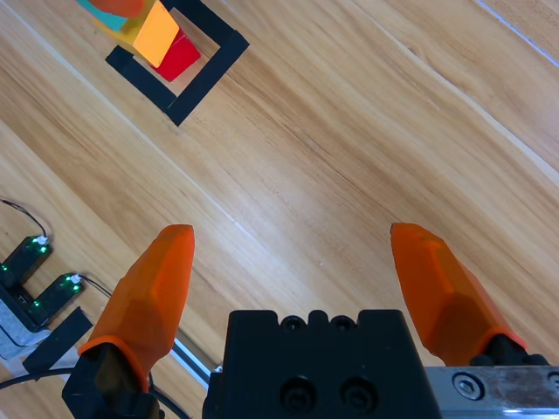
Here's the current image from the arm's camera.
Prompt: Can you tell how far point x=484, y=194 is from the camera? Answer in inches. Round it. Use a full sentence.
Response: In this image, the depth of point x=484, y=194 is roughly 12 inches.

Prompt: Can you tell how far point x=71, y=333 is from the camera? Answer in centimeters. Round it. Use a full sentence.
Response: From the lens, point x=71, y=333 is about 34 centimeters away.

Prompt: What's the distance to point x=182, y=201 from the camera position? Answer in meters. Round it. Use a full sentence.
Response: The camera is separated from point x=182, y=201 by 0.33 meters.

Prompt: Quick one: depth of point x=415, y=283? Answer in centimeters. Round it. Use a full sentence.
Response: The camera sees point x=415, y=283 at a depth of 12 centimeters.

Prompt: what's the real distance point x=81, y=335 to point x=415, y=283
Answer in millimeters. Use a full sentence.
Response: The actual distance between point x=81, y=335 and point x=415, y=283 is close to 343 millimeters.

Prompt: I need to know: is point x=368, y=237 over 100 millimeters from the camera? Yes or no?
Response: Yes

